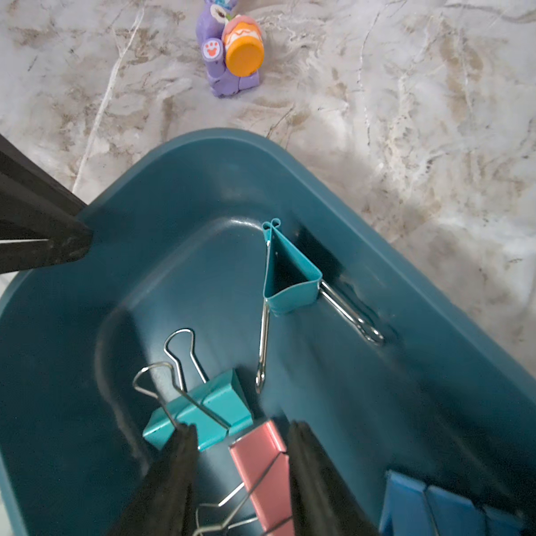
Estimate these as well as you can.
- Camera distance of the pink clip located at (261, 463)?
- about 14.0 cm
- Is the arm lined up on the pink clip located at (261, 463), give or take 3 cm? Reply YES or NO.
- NO
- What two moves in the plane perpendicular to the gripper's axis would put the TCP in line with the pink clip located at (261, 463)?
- right 0.8 cm; down 5.1 cm
